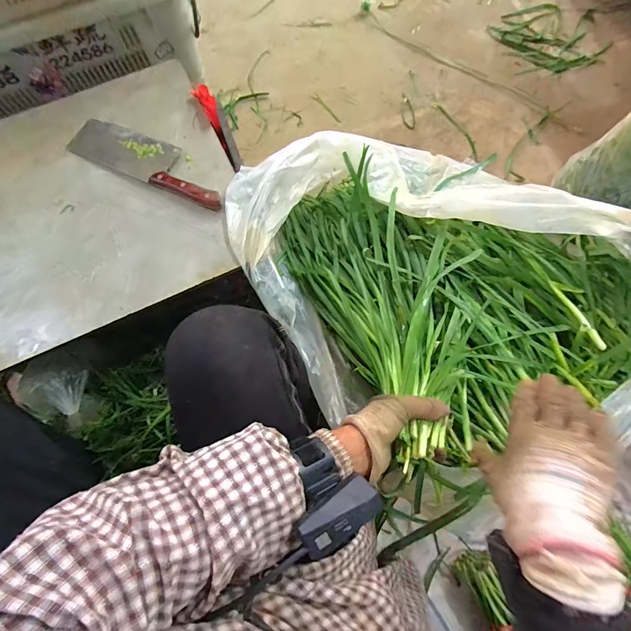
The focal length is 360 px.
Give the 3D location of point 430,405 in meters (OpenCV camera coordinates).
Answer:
(0.123, 0.096, 0.386)

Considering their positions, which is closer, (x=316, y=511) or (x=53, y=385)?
(x=316, y=511)

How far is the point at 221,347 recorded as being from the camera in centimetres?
34.8

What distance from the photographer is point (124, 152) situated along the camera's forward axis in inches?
22.59

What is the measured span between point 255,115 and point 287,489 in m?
0.977

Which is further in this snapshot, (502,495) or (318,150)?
(318,150)

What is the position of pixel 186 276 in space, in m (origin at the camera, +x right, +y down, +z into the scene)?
(-0.191, -0.058, 0.535)

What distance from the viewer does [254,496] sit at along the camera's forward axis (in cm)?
27.2

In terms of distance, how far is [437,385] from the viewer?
0.408 m

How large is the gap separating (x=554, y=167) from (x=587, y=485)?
3.084 feet

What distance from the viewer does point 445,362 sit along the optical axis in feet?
1.411

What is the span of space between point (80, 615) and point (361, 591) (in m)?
0.235

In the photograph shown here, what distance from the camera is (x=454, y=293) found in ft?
1.623

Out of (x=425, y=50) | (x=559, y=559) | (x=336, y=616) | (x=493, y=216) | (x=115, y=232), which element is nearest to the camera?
(x=559, y=559)

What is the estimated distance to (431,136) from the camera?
977 millimetres

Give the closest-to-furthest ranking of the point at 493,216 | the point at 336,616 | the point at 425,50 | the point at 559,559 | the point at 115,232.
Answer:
the point at 559,559
the point at 336,616
the point at 493,216
the point at 115,232
the point at 425,50

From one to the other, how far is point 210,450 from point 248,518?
0.060 meters

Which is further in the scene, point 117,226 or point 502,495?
point 117,226

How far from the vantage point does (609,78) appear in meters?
1.023

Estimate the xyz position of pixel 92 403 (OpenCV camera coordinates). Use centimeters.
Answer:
(-38.7, 15.3, 62.9)

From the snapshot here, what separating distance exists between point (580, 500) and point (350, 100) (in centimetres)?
103.9

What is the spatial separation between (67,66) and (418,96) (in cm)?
83.1

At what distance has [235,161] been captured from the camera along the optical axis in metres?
0.596
